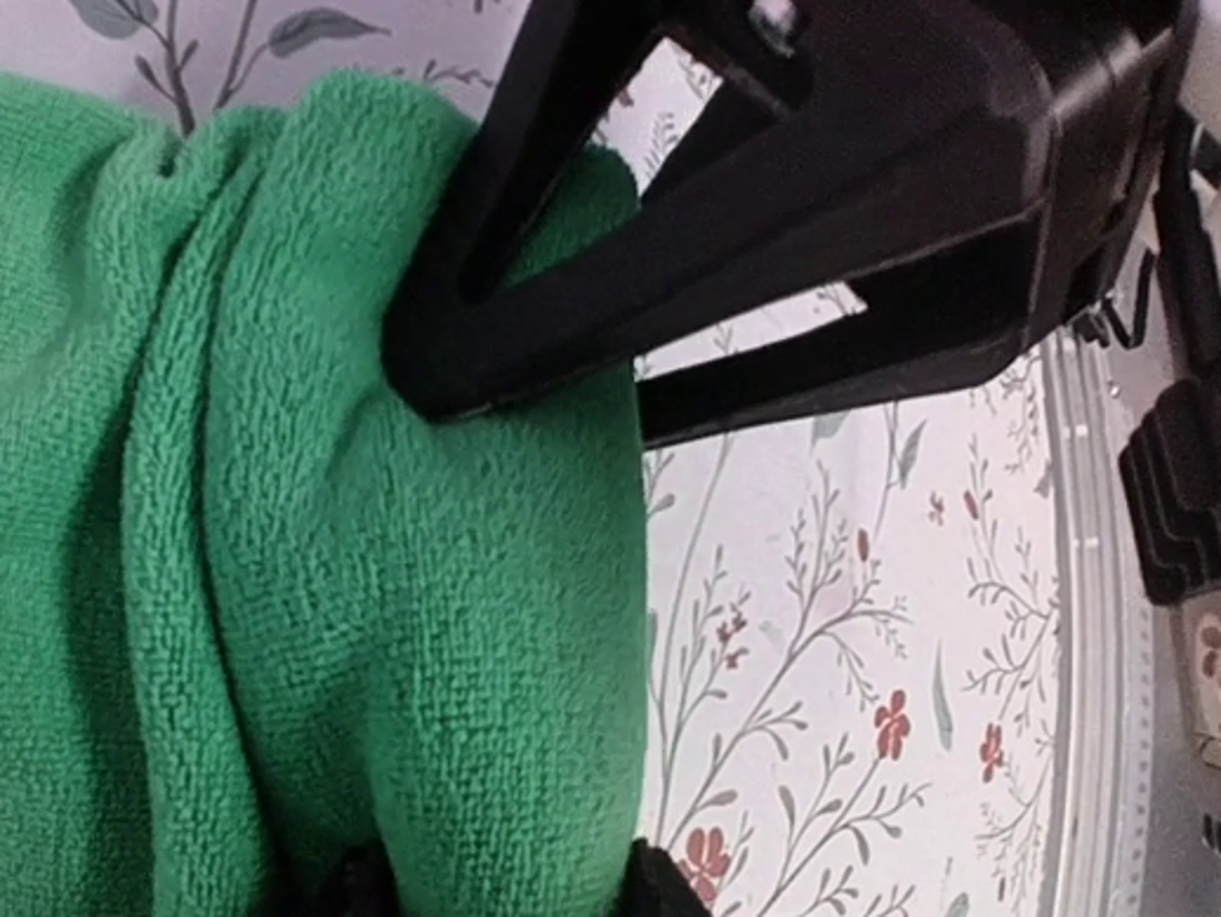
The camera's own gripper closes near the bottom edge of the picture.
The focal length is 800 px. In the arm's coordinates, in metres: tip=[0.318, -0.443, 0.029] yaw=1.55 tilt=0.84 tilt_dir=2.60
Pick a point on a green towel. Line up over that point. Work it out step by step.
Green towel: at (147, 616)
Going straight down, the gripper lands at: (507, 881)
Error right in the picture ≈ -0.045 m
Error up in the picture ≈ 0.033 m
Picture right, in the arm's axes = (cos(yaw), sin(yaw)) = (cos(1.55), sin(1.55)) = (0.021, 1.000)
Picture up, in the arm's axes = (-sin(yaw), cos(yaw)) = (-1.000, 0.021)
Move = error right × picture right + error up × picture up = -0.045 × (0.021, 1.000) + 0.033 × (-1.000, 0.021) = (-0.034, -0.044) m
New position = tip + move = (0.318, -0.443) + (-0.034, -0.044) = (0.284, -0.487) m
Distance to move = √((-0.034)² + (-0.044)²) = 0.056 m
Lined up before the move (within 0.02 m)? 0.056 ≥ 0.02, so no
